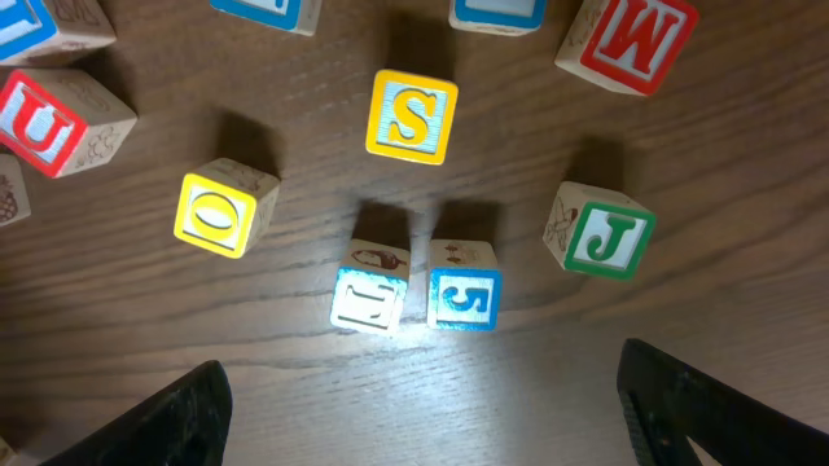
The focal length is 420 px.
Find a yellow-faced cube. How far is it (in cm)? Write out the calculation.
Position in the image: (412, 99)
Edge pixels: (402, 158), (419, 75)
Size in the image = sqrt((419 - 402)**2 + (158 - 75)**2) = 85 px
Actual size ~ 3.0 cm
Distance from the camera = focal length * actual size / size in the image = 420 * 3.0 / 85 = 14.8 cm
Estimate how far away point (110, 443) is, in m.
0.063
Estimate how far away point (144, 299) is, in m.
0.219
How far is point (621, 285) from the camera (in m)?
0.207
